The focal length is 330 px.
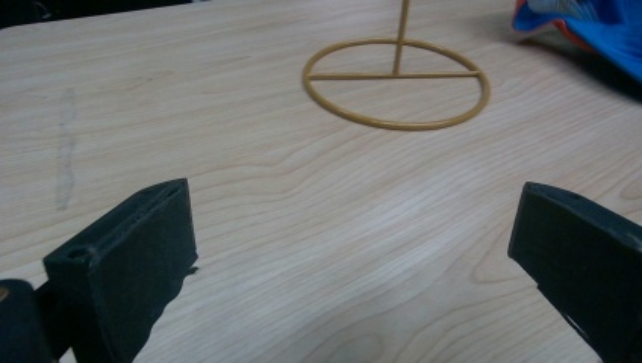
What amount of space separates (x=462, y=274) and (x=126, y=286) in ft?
0.453

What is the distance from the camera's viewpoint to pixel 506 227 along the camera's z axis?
0.171 metres

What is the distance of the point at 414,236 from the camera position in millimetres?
166

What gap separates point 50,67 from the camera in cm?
30.5

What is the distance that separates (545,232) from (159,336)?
14.0 cm

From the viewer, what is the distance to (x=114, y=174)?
0.200m

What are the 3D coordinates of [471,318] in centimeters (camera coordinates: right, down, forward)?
(6.4, 5.8, 13.7)

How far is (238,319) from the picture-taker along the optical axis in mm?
136

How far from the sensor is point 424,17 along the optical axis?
15.84 inches

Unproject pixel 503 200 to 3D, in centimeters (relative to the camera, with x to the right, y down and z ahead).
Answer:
(10.4, 1.1, 18.5)

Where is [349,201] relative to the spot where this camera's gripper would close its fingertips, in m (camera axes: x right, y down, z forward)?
(0.006, 0.005, 0.072)

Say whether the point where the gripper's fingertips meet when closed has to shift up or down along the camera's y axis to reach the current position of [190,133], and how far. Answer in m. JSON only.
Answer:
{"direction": "up", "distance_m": 0.040}

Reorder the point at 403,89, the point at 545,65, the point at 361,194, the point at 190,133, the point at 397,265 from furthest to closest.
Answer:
the point at 545,65 > the point at 403,89 > the point at 190,133 > the point at 361,194 > the point at 397,265

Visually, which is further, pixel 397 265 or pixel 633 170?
pixel 633 170

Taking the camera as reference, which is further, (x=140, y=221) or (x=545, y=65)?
(x=545, y=65)

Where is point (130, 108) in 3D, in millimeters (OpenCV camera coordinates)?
(-147, -57, 254)

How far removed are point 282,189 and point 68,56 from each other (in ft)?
0.954

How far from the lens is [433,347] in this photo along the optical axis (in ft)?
0.421

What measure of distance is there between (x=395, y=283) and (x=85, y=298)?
0.122 metres

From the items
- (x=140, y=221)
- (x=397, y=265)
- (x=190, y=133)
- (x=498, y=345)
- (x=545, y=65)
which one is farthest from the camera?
(x=545, y=65)

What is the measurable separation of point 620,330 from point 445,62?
0.290 meters

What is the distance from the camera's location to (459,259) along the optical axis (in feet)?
0.515

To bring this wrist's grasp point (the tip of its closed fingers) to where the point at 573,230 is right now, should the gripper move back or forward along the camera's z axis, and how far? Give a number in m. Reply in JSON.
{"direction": "back", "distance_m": 0.040}

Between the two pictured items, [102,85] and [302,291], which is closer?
[302,291]

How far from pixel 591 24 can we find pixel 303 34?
0.899ft

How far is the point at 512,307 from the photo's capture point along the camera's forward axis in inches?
5.50

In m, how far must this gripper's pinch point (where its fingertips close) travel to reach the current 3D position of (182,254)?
0.056
